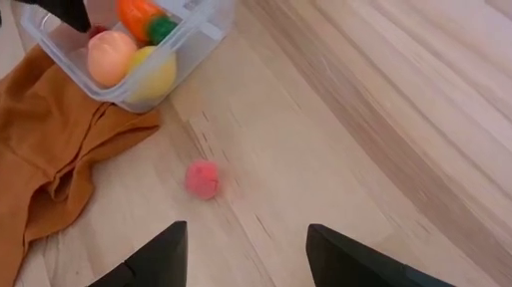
In which horizontal direction in the image must the orange ball at pixel column 111, row 45 be moved to line up with the gripper?
[A] left [B] right
Answer:
[B]
Which of these two is farther away from the gripper's fingertips: the small pink ball at pixel column 202, row 173 or the yellow lemon?
[A] the yellow lemon [B] the small pink ball
Answer:
[A]
which way does the small pink ball at pixel column 202, row 173 move in the image to get to the orange ball at pixel column 111, row 45, up or down?
[A] up [B] down
Answer:
[A]
